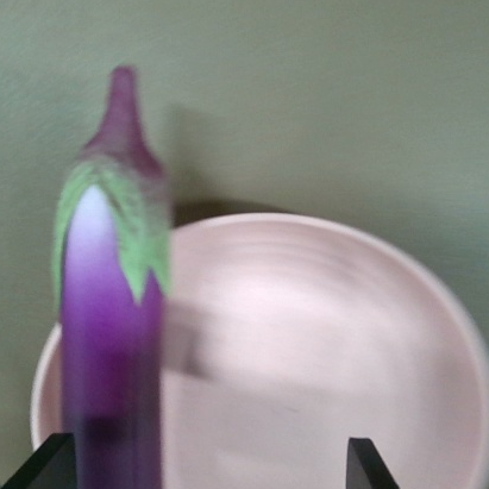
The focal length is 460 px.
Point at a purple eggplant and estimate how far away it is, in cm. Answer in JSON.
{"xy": [108, 356], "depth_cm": 14.2}
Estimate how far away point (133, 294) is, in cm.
14.0
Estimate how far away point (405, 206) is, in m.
0.20
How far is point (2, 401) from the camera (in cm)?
22.9
